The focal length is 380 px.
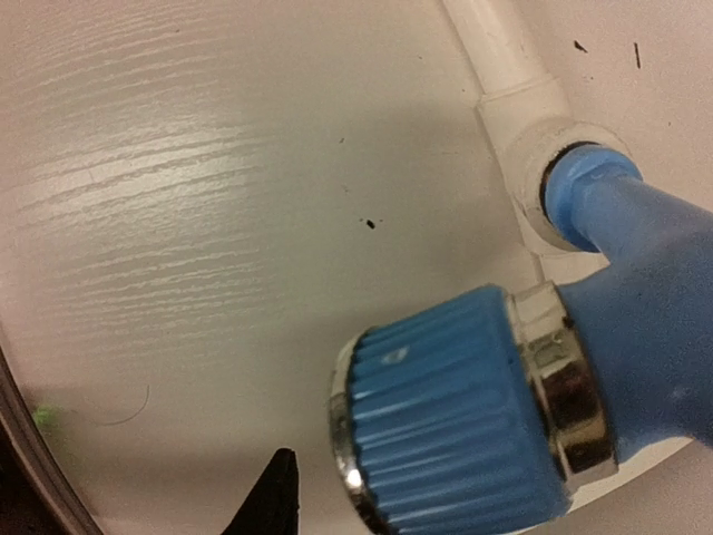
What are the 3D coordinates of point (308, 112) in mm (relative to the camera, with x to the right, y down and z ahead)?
(-14, -55, 128)

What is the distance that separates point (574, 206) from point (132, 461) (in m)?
0.22

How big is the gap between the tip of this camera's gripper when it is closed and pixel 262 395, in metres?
0.07

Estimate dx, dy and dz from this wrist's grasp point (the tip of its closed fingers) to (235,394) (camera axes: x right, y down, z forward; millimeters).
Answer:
(-50, 2, 59)

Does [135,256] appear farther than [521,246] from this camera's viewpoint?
No

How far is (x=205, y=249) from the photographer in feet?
0.44

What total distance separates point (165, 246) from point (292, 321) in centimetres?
5.7

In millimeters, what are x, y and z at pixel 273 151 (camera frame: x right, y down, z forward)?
(-26, -41, 130)

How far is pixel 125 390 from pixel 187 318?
1.98 inches

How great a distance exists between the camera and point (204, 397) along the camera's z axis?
5.97 inches

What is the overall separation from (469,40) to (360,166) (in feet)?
0.21

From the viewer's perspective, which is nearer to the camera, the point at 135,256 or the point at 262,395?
the point at 135,256

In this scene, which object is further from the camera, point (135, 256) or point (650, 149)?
point (650, 149)

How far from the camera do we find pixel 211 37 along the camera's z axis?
0.12 metres

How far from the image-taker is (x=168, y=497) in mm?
165

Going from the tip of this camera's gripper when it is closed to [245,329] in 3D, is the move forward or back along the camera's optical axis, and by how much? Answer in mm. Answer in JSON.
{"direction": "forward", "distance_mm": 52}

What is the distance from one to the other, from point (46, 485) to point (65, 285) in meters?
0.13

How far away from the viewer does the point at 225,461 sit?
0.16m

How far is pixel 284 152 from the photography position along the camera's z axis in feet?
0.43

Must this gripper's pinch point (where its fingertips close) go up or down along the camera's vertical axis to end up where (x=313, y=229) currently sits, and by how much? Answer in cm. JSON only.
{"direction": "up", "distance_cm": 6.6}

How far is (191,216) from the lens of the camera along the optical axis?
132 mm

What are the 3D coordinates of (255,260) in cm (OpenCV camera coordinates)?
(-3.4, -0.3, 13.9)

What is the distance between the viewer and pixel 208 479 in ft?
0.54

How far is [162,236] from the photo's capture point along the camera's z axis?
0.432 ft

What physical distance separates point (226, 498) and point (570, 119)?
9.16 inches
